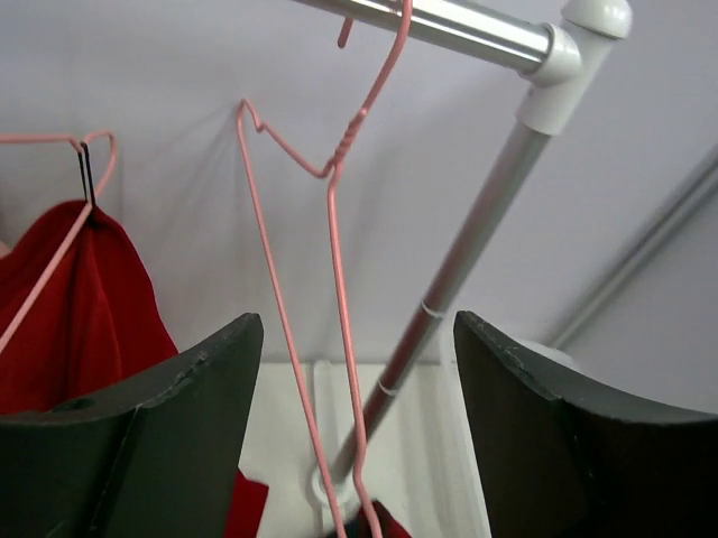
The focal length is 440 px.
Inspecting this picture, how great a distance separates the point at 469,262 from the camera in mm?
295

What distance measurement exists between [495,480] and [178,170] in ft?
1.36

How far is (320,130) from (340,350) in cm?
37.4

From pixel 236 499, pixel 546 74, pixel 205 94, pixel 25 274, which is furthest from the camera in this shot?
pixel 236 499

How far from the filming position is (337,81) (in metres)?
0.41

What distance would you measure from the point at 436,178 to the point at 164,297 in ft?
1.18

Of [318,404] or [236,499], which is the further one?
[318,404]

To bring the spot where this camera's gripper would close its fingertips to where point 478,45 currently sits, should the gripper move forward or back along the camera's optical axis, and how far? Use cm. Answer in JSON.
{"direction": "forward", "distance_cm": 4.4}

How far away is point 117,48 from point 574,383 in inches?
16.01

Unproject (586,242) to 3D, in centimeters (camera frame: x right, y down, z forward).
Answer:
(33.9, -3.1, 64.0)

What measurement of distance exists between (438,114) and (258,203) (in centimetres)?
20.9

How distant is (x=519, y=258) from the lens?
63.5 centimetres

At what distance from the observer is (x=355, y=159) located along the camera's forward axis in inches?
18.52

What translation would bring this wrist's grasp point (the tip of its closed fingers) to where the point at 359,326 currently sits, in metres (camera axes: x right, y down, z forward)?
(0.012, 0.076, 0.521)

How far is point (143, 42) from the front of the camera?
35.9 cm

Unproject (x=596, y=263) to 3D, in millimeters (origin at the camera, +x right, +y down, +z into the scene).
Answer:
(377, 0, 679)

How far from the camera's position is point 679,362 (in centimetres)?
60.7

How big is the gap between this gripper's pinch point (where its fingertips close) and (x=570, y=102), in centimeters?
16.5

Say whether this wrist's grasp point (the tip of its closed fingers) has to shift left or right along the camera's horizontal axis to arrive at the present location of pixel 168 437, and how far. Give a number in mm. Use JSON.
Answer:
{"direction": "left", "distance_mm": 32}

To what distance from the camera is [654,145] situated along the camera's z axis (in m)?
0.54

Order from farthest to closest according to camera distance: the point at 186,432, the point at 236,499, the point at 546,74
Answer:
1. the point at 236,499
2. the point at 546,74
3. the point at 186,432

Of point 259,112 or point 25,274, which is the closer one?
point 25,274

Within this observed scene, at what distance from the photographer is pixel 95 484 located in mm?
63

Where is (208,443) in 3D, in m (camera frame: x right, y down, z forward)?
(-0.033, 0.041, 0.102)

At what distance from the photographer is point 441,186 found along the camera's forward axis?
0.52 meters

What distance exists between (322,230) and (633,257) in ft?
1.59

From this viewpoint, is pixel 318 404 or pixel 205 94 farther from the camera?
pixel 318 404
